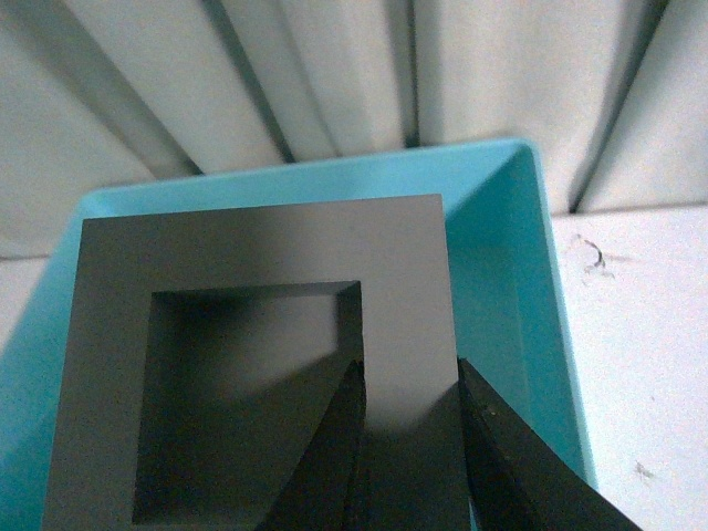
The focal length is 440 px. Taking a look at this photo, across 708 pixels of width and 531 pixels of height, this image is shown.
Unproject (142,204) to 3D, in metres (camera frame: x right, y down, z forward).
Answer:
(-0.159, -0.050, 0.327)

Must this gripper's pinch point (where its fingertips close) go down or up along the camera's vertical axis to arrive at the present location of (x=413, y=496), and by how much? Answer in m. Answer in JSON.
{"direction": "down", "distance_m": 0.020}

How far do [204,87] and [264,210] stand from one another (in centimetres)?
18.1

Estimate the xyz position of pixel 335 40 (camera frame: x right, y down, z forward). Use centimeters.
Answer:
(-0.9, -11.0, 20.9)

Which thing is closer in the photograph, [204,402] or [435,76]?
[204,402]

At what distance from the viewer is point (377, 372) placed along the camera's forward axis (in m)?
0.089

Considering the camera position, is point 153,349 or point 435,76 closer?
point 153,349

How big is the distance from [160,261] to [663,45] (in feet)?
0.786

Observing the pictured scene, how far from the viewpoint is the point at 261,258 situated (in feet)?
0.321

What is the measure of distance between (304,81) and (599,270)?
23.7 cm

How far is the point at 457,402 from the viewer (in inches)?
3.45

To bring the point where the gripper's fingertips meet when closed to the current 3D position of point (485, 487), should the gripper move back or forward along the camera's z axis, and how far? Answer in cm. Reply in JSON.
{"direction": "back", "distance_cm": 2.3}

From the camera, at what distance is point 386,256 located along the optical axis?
95mm

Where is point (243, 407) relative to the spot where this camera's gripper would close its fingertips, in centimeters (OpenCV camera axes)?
(-3.4, 1.0, 0.4)

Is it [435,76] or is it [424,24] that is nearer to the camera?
[424,24]

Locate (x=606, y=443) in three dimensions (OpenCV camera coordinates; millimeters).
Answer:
(148, 101, 257)

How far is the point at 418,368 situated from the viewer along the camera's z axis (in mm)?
88

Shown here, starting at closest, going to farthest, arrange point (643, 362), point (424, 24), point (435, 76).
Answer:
point (424, 24) < point (435, 76) < point (643, 362)

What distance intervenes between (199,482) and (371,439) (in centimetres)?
4.4

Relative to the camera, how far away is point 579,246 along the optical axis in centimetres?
32.4

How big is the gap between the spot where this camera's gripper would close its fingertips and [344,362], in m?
0.011

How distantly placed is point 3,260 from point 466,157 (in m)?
0.499

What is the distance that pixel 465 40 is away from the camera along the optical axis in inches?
8.13

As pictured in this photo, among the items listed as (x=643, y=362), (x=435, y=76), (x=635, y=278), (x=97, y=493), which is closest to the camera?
(x=97, y=493)

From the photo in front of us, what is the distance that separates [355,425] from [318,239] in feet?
0.134

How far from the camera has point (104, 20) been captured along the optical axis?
202mm

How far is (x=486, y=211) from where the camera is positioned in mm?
303
